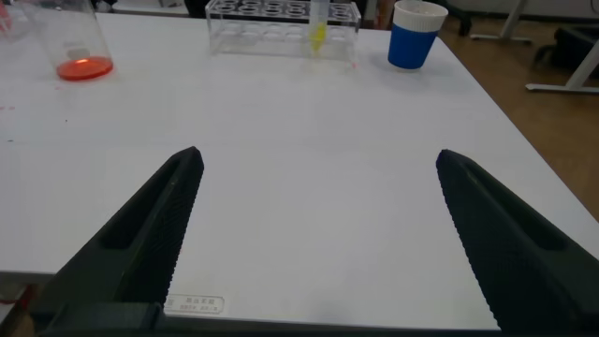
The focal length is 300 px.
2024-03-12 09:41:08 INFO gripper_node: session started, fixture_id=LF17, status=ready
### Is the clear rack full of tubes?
No, it's mostly empty

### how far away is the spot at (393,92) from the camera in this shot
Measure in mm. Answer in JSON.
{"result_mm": 444}

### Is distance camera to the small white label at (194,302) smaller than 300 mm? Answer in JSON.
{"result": true}

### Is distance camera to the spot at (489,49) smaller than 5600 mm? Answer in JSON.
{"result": true}

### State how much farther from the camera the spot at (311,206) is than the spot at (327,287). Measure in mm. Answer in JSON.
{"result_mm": 56}

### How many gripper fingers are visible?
Two

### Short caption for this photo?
Gripper over a white lab table

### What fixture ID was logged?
The logged fixture ID is LF17.

